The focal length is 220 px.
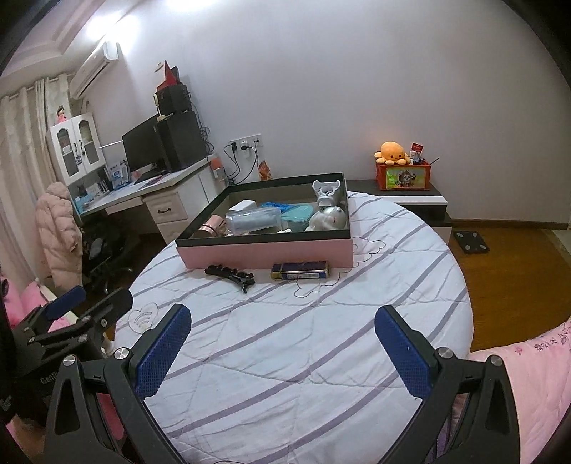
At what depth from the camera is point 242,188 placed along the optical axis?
51.4 centimetres

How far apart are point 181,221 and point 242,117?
0.797 m

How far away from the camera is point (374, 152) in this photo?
4.090ft

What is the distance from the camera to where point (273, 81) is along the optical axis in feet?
3.643

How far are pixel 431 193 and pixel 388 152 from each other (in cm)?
35.5

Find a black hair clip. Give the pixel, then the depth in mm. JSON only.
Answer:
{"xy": [230, 274], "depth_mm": 319}

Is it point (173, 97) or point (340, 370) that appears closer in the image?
point (340, 370)

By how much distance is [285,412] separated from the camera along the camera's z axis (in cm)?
15.2

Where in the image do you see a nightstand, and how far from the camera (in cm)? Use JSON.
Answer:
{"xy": [403, 200], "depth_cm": 104.2}

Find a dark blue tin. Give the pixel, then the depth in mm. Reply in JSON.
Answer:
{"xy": [300, 270], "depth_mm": 292}

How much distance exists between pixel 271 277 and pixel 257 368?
0.451 ft

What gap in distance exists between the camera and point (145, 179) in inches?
56.30

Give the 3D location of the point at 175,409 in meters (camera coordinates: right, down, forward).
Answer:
(-0.109, 0.169, 0.159)

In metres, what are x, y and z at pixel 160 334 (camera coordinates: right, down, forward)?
(-0.051, 0.038, 0.077)

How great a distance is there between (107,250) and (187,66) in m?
1.608

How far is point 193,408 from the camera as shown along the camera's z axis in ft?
0.530

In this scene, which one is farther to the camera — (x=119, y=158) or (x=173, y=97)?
(x=119, y=158)

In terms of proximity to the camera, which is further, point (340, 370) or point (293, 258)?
point (293, 258)

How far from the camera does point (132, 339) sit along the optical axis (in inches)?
9.58

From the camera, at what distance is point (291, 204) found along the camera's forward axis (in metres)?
0.485
